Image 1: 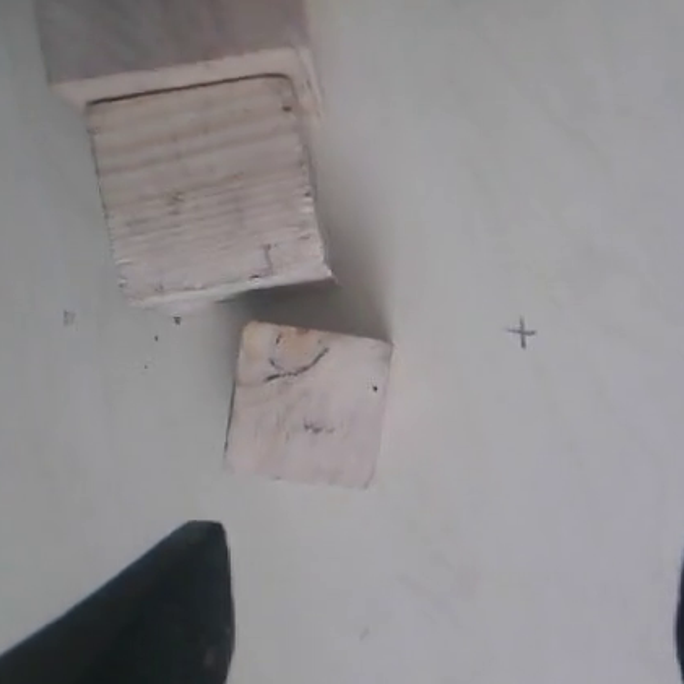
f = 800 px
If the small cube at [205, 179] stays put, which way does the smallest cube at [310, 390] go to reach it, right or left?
left

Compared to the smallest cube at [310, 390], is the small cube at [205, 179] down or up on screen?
up

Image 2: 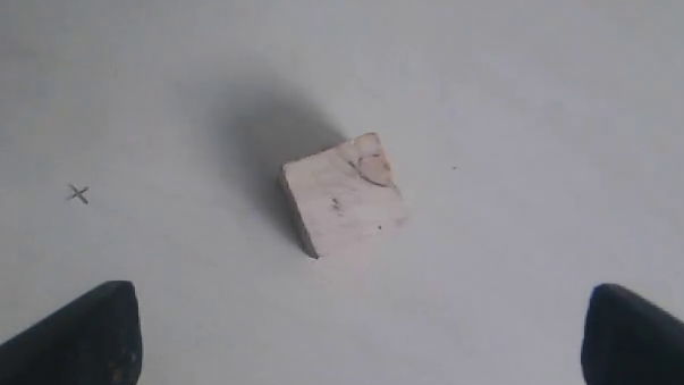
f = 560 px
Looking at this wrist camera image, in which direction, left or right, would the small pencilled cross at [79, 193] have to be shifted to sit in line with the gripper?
right

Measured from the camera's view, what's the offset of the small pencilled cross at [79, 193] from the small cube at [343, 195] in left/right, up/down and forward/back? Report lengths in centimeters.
left: 10.9 cm, up: 0.0 cm and forward: 1.8 cm

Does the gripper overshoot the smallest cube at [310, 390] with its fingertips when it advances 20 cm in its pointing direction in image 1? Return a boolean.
true

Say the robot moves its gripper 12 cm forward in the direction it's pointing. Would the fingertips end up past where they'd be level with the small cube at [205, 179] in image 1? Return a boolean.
true

